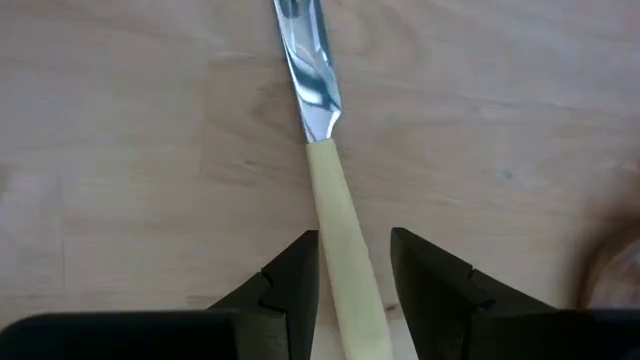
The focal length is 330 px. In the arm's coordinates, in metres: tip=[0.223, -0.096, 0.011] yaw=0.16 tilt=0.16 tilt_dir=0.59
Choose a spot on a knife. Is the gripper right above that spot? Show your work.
Knife: pixel (325, 159)
Spot straight below the gripper: (343, 222)
Gap right in the picture ≈ -0.006 m
Gap up in the picture ≈ 0.023 m
Picture right, in the arm's axes = (cos(yaw), sin(yaw)) = (cos(0.16), sin(0.16)) = (0.987, 0.159)
Picture up, in the arm's axes = (-sin(yaw), cos(yaw)) = (-0.159, 0.987)
Move = gap right · picture right + gap up · picture up = -0.006 · (0.987, 0.159) + 0.023 · (-0.159, 0.987) = (-0.010, 0.022) m
Target = tip + move = (0.223, -0.096) + (-0.010, 0.022) = (0.213, -0.074) m
Length of the move = √((-0.010)² + 0.022²) = 0.024 m
Lined up (within 0.02 m)? 0.024 ≥ 0.02, so no
